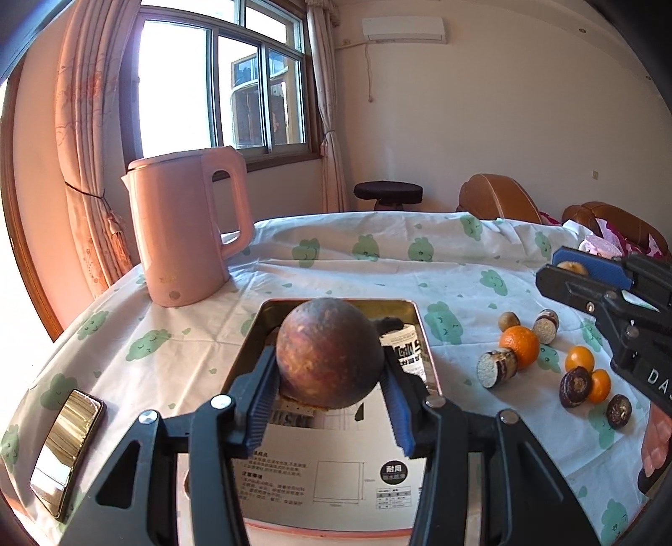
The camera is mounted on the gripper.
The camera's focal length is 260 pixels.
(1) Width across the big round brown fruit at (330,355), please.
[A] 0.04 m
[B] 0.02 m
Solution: A
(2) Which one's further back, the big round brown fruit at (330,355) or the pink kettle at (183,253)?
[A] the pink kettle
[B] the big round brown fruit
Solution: A
